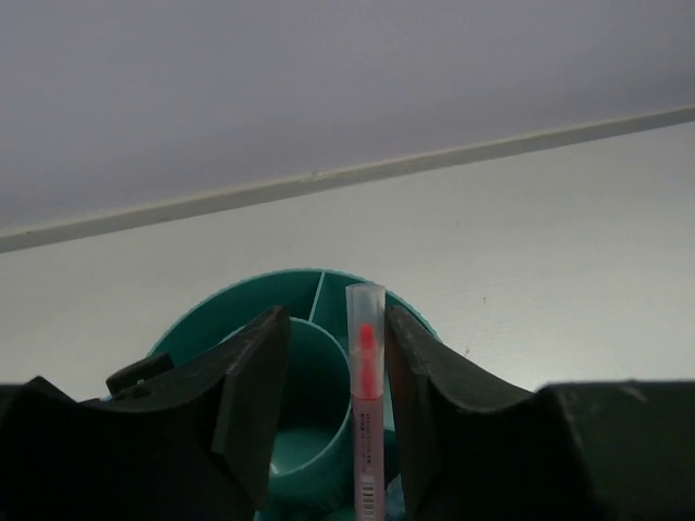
Would you say the pink pen is left or right of the gripper?
right
